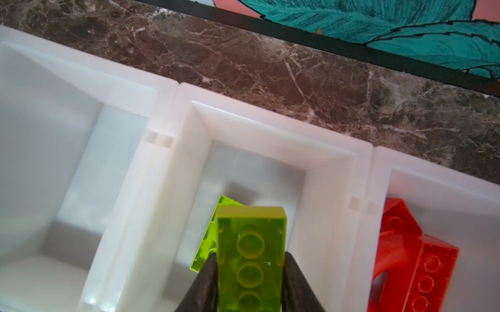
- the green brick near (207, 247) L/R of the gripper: left
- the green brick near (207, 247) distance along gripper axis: 4.2 cm
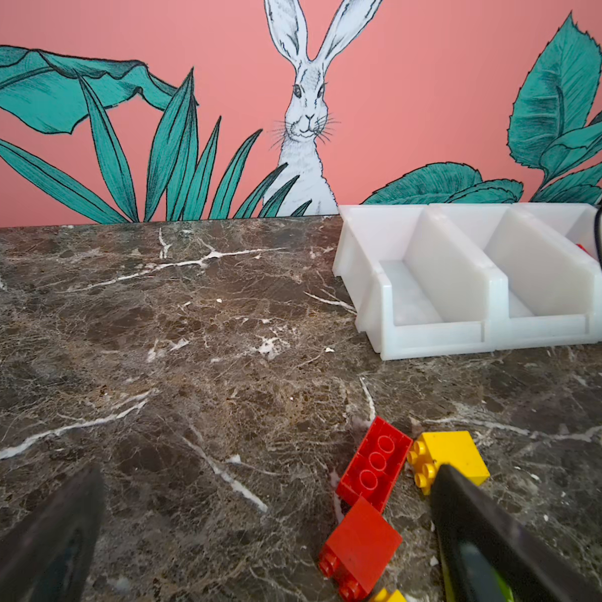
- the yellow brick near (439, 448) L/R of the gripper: right
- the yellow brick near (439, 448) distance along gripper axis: 11.4 cm
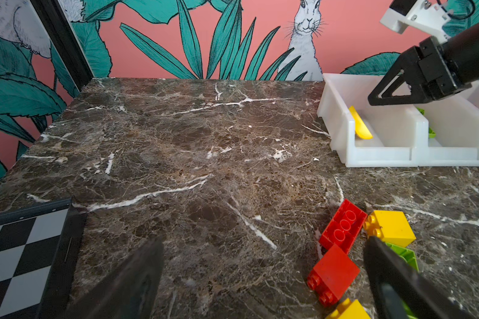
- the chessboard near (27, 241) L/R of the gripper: left
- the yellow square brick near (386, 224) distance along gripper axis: 11.0 cm
